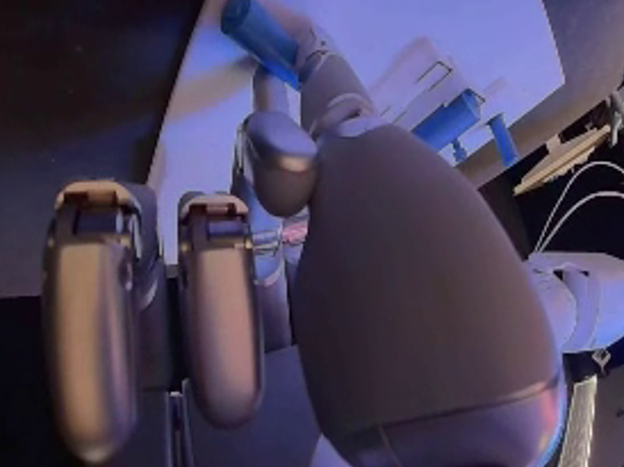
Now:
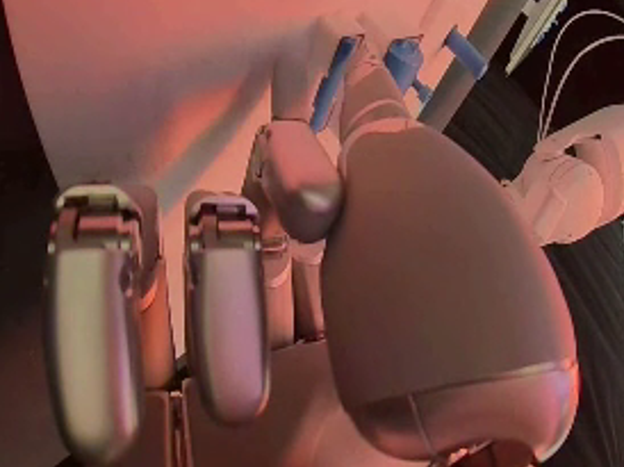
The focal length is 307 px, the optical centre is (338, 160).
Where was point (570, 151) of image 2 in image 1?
[558, 273]
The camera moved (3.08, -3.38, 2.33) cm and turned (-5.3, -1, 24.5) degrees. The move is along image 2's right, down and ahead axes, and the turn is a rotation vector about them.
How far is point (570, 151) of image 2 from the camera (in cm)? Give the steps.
In image 1: (558, 273)
Lens distortion: too large to triangulate
Estimated depth: about 32.4 cm
